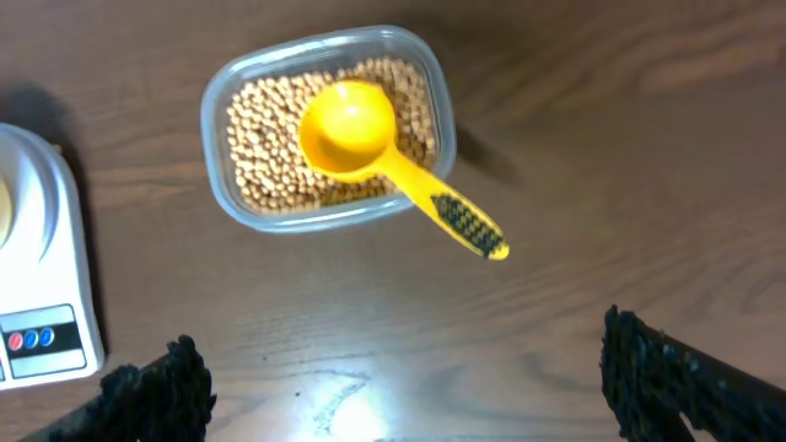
Does the direction the gripper faces take it within 32 mm of the yellow scoop?
(A) Yes
(B) No
A
I want to know how far the scale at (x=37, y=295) is from the camera.
(A) 76 mm
(B) 647 mm
(C) 156 mm
(D) 317 mm
D
need to line the fingers up with the scale, which way, left or right?
(A) left
(B) right
A
Along the direction of approach, how far does the yellow scoop lie ahead of the tips?
(A) 184 mm
(B) 114 mm
A
